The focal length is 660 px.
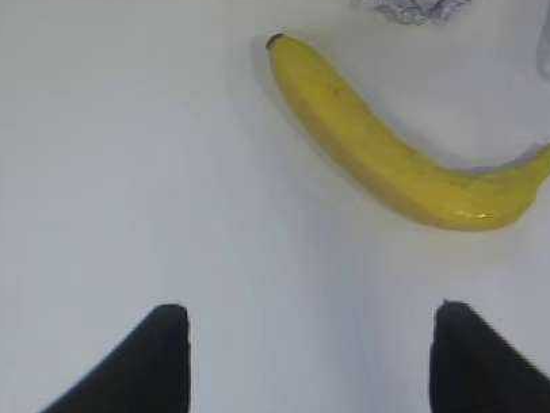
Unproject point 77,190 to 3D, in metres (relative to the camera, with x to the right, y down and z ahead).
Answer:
(-0.120, -0.010, 0.411)

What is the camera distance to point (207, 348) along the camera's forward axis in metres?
0.406

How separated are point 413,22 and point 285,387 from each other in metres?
0.246

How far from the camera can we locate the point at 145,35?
0.423 meters

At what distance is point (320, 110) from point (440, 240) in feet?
0.379

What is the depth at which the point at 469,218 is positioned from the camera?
1.268 feet

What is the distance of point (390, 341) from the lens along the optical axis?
41.3 cm

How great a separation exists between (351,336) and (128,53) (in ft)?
0.739

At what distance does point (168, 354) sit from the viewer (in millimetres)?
104

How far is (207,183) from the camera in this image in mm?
416

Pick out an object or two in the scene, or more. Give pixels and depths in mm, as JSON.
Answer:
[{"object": "yellow banana", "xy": [400, 142], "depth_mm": 390}]

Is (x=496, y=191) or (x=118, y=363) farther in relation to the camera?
(x=496, y=191)

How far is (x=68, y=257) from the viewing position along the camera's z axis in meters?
0.407

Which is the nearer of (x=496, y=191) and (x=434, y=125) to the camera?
(x=496, y=191)

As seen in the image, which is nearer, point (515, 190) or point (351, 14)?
point (515, 190)

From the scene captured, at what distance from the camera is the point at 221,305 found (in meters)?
0.409

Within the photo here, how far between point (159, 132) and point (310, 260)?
4.88 inches

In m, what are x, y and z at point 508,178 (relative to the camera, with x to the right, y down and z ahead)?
(0.142, -0.017, 0.400)
